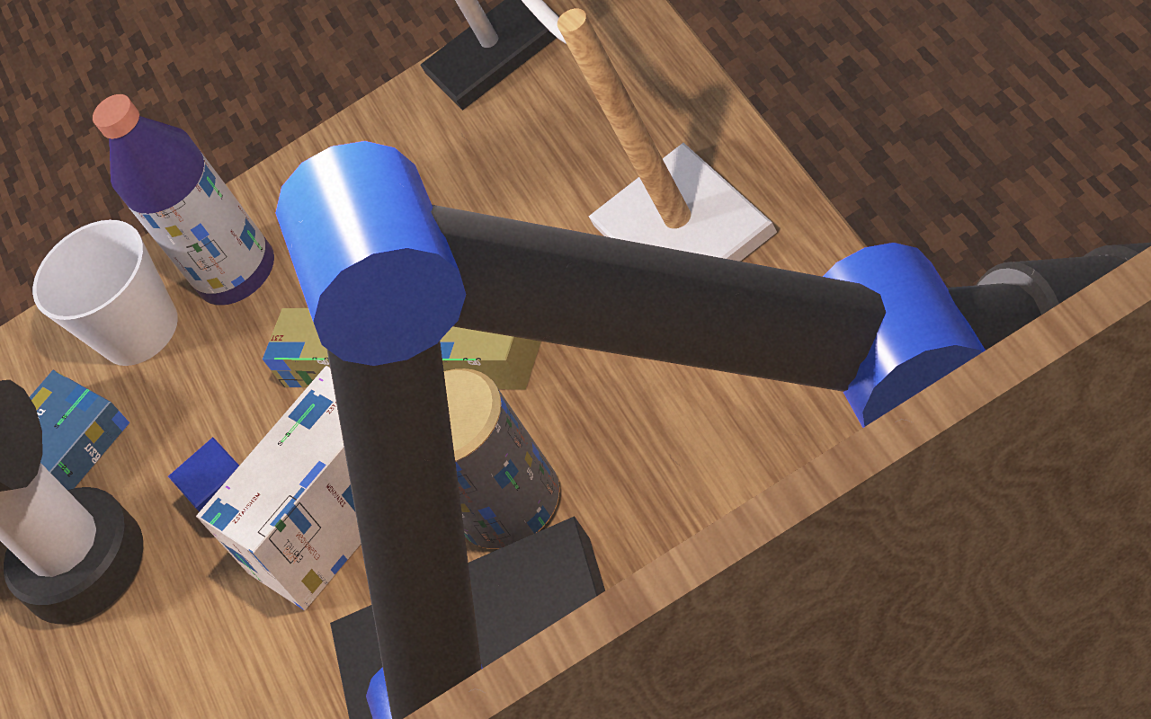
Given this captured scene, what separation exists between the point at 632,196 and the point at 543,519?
0.867 ft

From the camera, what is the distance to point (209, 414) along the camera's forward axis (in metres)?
1.774

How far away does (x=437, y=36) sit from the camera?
9.893 ft

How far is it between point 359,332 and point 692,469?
57.1cm

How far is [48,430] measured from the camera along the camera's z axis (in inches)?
70.23

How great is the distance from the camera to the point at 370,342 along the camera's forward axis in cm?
104.9

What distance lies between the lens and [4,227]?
3.108m

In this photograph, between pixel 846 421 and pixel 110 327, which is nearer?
pixel 846 421

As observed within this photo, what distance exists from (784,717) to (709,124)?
0.888 metres

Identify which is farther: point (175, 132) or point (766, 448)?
point (175, 132)

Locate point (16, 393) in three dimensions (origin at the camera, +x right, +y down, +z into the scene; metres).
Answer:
(-0.370, 0.022, 1.609)

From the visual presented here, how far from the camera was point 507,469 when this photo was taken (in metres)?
1.546

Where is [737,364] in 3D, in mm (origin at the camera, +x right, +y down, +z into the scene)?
(74, 2, 1111)

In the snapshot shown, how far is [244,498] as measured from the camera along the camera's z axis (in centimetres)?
160.6

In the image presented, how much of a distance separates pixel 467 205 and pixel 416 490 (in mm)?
685

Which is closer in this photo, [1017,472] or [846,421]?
[1017,472]

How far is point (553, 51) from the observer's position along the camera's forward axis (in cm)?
186.6
